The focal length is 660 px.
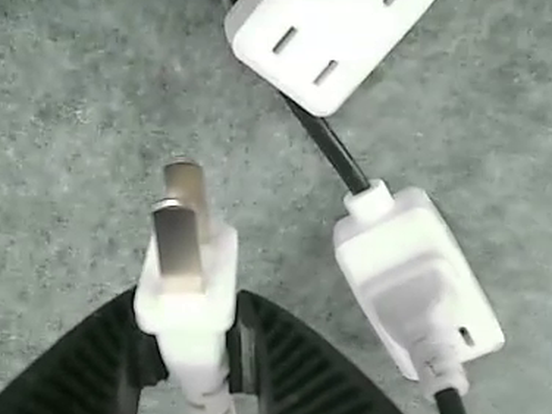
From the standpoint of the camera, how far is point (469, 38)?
16.3cm

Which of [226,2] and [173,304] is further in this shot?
[226,2]

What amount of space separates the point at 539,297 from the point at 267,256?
0.08m

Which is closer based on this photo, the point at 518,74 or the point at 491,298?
the point at 518,74

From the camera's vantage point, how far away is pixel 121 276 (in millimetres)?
196

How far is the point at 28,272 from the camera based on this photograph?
0.20 metres

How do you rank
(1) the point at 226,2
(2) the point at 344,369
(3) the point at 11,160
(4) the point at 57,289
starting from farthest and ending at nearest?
(4) the point at 57,289
(3) the point at 11,160
(1) the point at 226,2
(2) the point at 344,369

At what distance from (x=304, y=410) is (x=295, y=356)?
0.046ft

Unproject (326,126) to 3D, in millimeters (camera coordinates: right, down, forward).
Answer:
(13, -21, 172)

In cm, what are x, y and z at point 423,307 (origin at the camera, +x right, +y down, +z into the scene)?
(3.6, 2.4, 16.3)

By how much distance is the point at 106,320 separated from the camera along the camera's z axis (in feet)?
0.38

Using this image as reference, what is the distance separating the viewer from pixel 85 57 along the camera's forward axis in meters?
0.17

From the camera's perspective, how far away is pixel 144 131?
0.17 metres

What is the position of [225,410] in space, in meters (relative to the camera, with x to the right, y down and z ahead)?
(-0.010, 0.040, 0.131)

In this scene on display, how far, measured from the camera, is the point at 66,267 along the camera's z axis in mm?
195

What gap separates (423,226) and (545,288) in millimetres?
55

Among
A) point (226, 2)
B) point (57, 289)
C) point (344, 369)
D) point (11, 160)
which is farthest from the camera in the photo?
point (57, 289)

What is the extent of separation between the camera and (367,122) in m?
0.17

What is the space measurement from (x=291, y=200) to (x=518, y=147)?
0.201ft

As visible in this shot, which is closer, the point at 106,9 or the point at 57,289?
the point at 106,9

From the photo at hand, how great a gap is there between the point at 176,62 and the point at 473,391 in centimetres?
14.0

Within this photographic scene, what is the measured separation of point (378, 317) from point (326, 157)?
0.143ft

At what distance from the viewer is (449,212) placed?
0.19 meters
